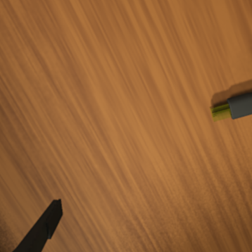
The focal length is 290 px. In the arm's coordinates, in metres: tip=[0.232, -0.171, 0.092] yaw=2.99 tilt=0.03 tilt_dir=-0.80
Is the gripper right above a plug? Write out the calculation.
Plug: at (236, 107)
Going straight down, the gripper lands at: (162, 131)
Offset right in the picture ≈ 0.059 m
Offset up in the picture ≈ 0.025 m
Picture right, in the arm's axes = (cos(yaw), sin(yaw)) = (cos(2.99), sin(2.99)) = (-0.989, 0.151)
Picture up, in the arm's axes = (-sin(yaw), cos(yaw)) = (-0.151, -0.989)
Move = offset right × picture right + offset up × picture up = 0.059 × (-0.989, 0.151) + 0.025 × (-0.151, -0.989) = (-0.062, -0.016) m
New position = tip + move = (0.232, -0.171) + (-0.062, -0.016) = (0.170, -0.187) m
Length of the move = √((-0.062)² + (-0.016)²) = 0.064 m
Lined up (within 0.02 m)? 0.064 ≥ 0.02, so no
